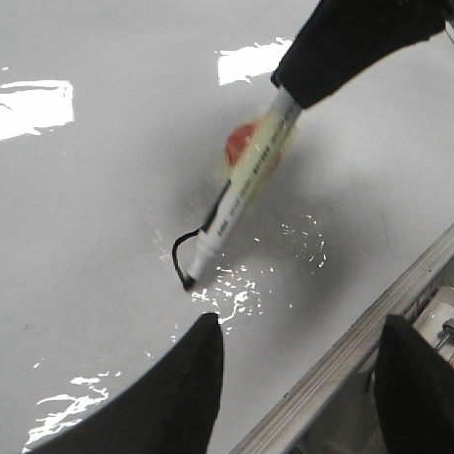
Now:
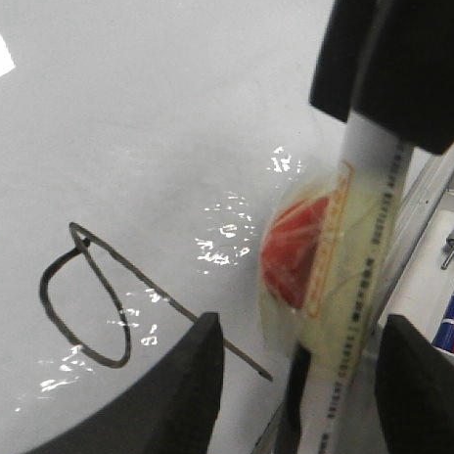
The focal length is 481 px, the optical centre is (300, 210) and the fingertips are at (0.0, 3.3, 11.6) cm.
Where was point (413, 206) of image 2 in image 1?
[418, 271]
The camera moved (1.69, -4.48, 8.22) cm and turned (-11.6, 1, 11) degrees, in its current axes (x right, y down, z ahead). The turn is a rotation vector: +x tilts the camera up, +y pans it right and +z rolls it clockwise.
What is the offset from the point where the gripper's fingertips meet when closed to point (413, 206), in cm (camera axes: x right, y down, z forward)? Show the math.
Match in image 1: (418, 271)
Lens distortion: small
Without the rotation = (418, 271) rotated by (11.6, -1, -11) degrees = (409, 151)
Shift in y = 151 - 206 = -55 px
Pixels from centre = 151 - 210 = -59 px
Depth = (focal length * move down - pixels from centre * move ahead) / shift = (481 * (-4.48) - (-59) * 8.22) / (-55) = (-2154.88 - (-484.98)) / (-55) = -1669.9 / (-55) = 30.4 cm
Right of the camera = (x - centre x) * depth / focal length = (413 - 300) * 30.4 / 481 = 7.1 cm
Down from the camera = (y - centre y) * depth / focal length = (206 - 210) * 30.4 / 481 = -0.3 cm
Offset = (right, down, depth) - fingertips = (7.1, -0.3, 30.4) - (0.0, 3.3, 11.6) = (7.1, -3.6, 18.8) cm
If I closed now, would that point be between the fingertips? no
